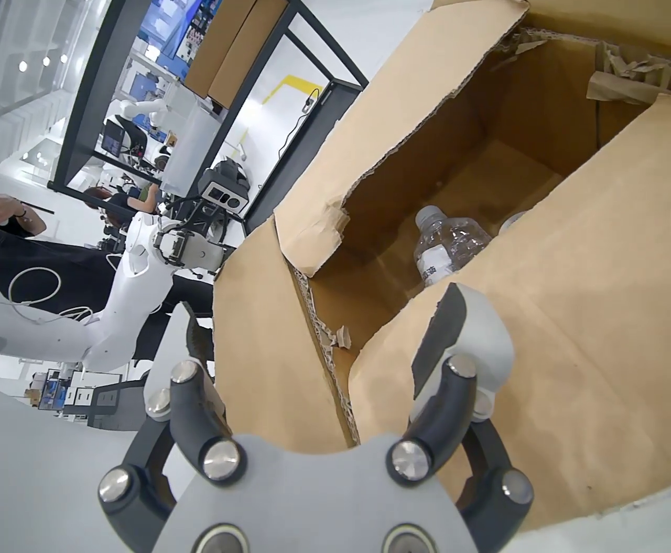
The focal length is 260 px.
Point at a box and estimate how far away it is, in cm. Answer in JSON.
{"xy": [236, 35], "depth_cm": 57.4}
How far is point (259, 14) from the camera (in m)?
0.56
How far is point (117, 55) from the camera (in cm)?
60.1
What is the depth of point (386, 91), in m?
0.20
